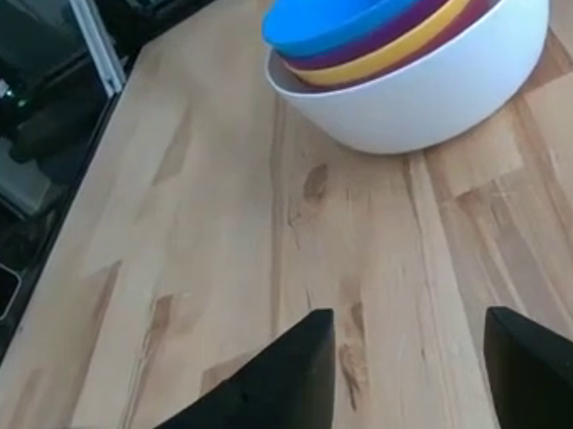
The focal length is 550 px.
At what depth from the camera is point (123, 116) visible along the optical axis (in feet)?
1.950

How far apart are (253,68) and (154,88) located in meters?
0.157

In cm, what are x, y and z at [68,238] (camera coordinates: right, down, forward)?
(-17.6, 2.0, 47.2)

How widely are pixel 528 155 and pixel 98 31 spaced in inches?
23.20

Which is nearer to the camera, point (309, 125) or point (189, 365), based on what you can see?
point (189, 365)

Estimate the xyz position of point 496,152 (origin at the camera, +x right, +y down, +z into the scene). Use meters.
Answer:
(0.102, -0.030, 0.255)

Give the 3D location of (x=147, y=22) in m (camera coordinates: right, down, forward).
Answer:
(-0.171, -0.240, 0.721)

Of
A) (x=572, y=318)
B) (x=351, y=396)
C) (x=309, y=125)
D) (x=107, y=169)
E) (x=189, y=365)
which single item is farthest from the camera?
(x=107, y=169)

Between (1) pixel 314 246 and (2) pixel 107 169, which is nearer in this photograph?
(1) pixel 314 246

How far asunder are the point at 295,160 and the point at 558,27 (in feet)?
0.561

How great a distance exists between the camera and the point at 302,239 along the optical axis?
0.297 m

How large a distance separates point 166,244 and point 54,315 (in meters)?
0.097

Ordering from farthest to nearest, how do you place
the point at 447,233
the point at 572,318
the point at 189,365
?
the point at 189,365 > the point at 447,233 > the point at 572,318

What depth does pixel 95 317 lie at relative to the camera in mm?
367

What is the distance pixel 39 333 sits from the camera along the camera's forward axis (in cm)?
39.3

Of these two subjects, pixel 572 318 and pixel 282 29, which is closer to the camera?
pixel 572 318

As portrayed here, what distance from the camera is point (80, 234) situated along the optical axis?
18.11 inches

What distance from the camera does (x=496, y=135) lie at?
0.262 m

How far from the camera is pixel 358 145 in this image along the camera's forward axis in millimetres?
284

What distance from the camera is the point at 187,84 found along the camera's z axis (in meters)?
0.550

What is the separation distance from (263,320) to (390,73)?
0.436 ft

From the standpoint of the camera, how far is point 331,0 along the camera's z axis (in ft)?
1.071
